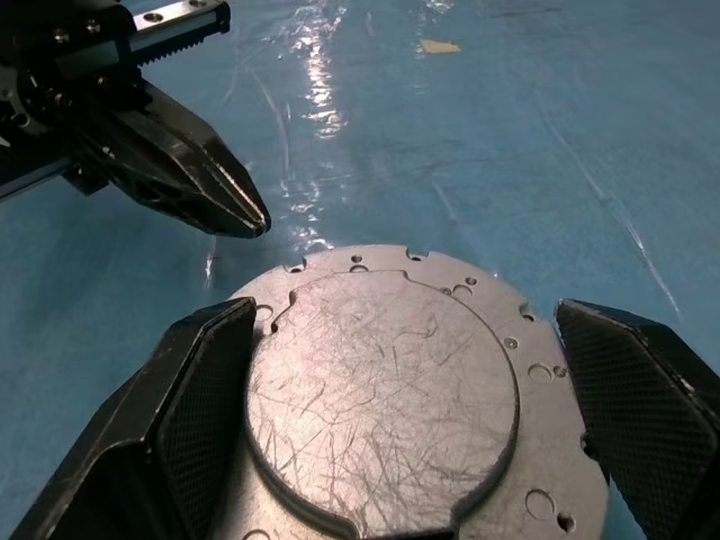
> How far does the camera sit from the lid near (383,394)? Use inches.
I'd estimate 3 in.
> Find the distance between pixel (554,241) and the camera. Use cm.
18 cm.
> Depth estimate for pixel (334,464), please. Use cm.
Depth: 7 cm.
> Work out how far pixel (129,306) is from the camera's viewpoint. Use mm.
165 mm, roughly.
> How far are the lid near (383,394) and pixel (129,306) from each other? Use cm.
Straight line: 12 cm.
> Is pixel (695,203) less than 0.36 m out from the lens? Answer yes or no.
Yes.
